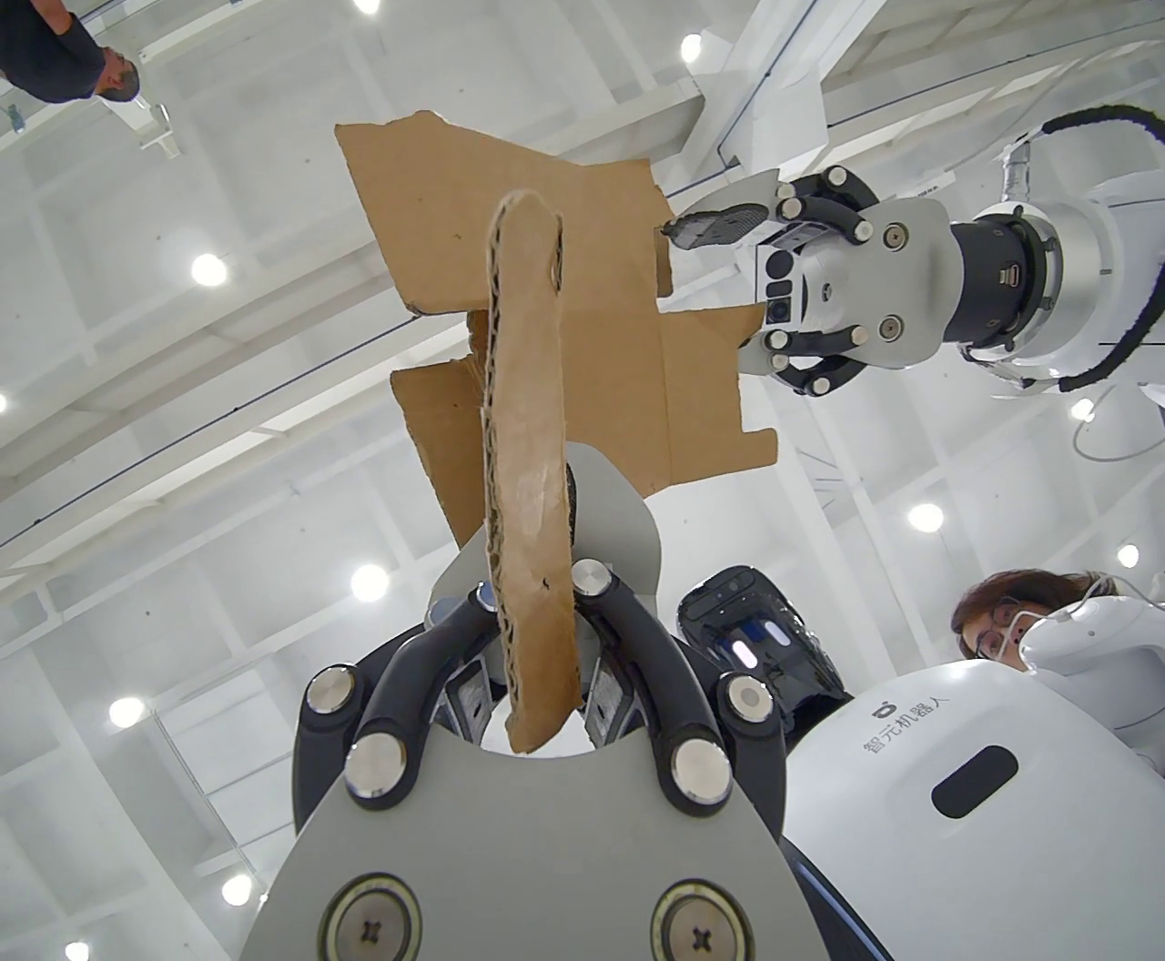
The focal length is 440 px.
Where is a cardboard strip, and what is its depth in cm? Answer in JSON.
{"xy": [532, 475], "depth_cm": 8.0}
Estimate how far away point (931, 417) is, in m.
3.754
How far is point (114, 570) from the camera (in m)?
4.164
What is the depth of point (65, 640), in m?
4.096
